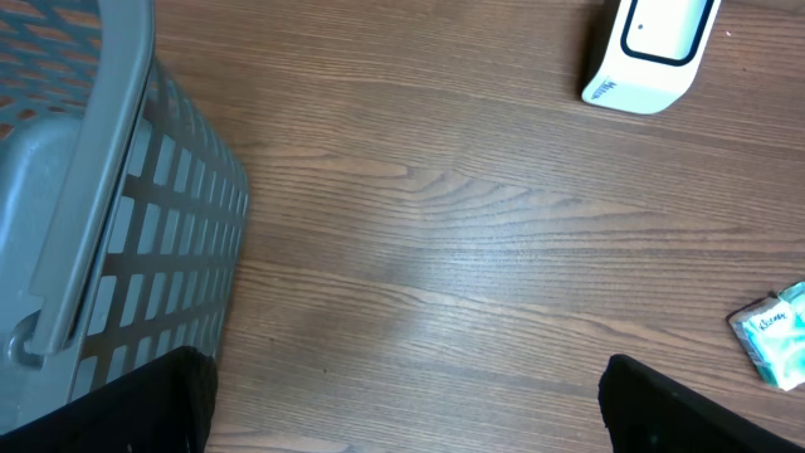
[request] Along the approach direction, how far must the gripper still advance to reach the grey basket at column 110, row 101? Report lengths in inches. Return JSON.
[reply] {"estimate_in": 2.8}
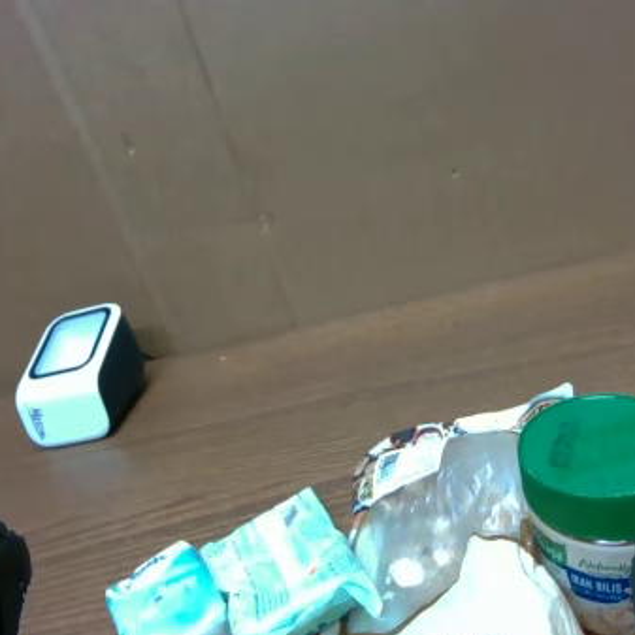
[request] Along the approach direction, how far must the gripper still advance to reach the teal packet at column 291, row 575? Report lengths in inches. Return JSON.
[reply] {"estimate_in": 6.2}
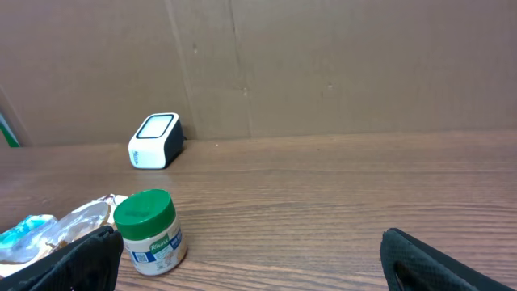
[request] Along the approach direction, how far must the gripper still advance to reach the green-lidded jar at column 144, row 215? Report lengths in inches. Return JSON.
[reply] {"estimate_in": 6.2}
